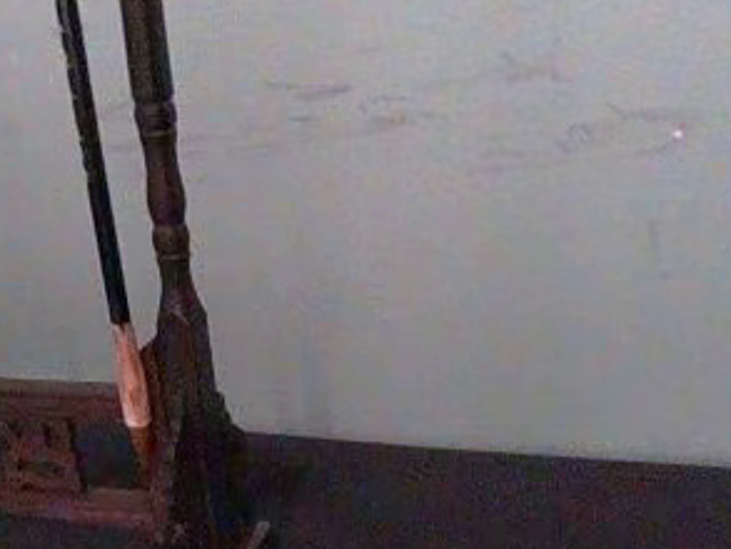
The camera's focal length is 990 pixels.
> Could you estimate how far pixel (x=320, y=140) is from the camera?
Around 467 millimetres.
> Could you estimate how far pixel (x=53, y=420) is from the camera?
Around 358 millimetres.
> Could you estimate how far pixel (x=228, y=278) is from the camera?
Around 505 millimetres.
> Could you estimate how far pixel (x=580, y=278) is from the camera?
Around 459 millimetres.
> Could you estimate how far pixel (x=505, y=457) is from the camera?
Around 485 millimetres.
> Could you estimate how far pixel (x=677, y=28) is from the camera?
Around 414 millimetres.
